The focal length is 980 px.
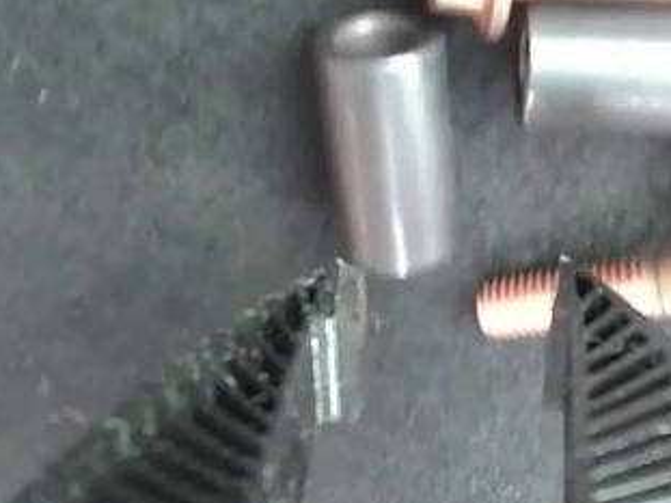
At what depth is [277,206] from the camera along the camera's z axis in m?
0.173

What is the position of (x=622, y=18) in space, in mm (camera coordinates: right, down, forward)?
(41, -33, 135)

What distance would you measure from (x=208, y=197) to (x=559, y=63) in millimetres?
69

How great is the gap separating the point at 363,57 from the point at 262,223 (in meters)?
0.048

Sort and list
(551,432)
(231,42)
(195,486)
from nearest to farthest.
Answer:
(195,486) < (231,42) < (551,432)

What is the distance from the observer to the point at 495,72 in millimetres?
156

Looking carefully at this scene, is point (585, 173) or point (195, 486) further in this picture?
point (585, 173)

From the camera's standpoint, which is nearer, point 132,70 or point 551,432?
point 132,70

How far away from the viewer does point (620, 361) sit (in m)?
0.112

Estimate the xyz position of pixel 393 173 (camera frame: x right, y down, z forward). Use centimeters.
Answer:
(0.9, -1.1, 14.4)

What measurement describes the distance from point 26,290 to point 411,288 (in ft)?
0.234

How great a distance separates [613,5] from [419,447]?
4.03 inches

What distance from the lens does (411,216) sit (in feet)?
0.488

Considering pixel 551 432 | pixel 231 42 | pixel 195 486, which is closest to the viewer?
pixel 195 486

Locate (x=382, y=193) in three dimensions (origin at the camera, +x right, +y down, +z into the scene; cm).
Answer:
(0.7, -0.9, 14.6)

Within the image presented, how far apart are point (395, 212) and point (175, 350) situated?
65mm

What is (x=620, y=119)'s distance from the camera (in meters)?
0.140

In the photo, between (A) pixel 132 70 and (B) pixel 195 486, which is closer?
(B) pixel 195 486

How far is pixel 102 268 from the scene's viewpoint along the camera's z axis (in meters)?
0.184

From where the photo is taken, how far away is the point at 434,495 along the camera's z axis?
8.24 inches

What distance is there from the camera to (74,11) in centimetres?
15.7

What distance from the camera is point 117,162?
17.1cm
